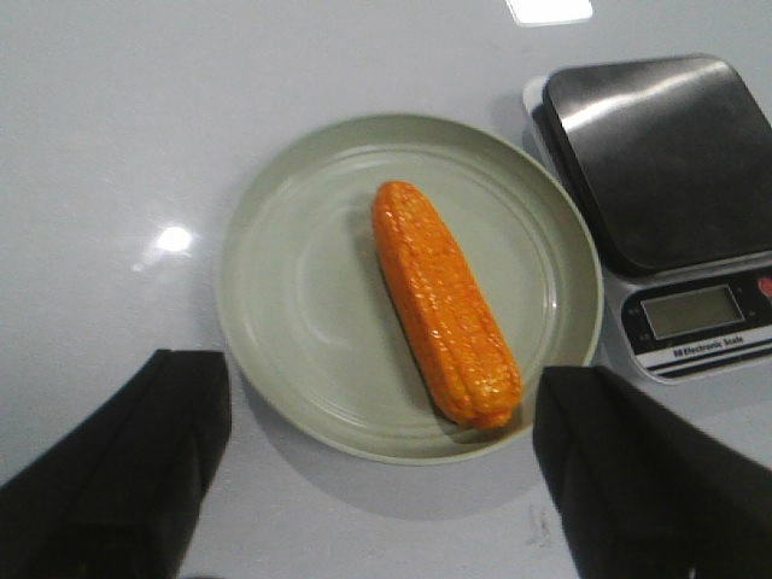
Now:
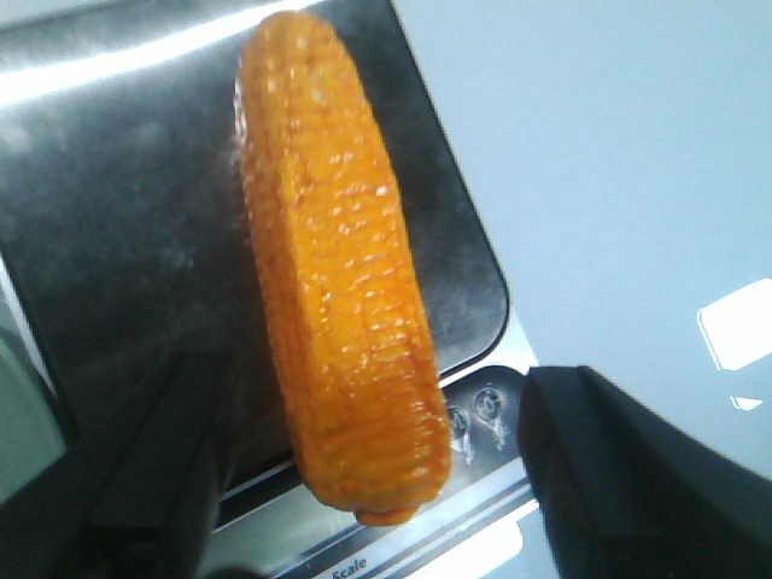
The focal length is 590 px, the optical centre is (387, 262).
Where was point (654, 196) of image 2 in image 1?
out of view
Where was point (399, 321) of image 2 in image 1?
moved
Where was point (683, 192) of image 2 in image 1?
out of view
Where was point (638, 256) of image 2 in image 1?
out of view
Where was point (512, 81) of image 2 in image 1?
out of view
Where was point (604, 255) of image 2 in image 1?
out of view
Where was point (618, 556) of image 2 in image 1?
on the gripper
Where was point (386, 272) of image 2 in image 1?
moved
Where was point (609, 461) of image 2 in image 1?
on the gripper
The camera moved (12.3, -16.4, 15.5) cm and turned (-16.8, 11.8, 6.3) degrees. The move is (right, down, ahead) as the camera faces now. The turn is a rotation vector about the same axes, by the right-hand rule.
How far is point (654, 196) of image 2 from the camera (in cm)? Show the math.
Same point in image 1: out of view, so can't triangulate
Depth by eye ≈ 27.0 cm
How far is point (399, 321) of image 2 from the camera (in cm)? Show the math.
Same point in image 1: it moved, so can't triangulate
Depth by eye ≈ 14.4 cm
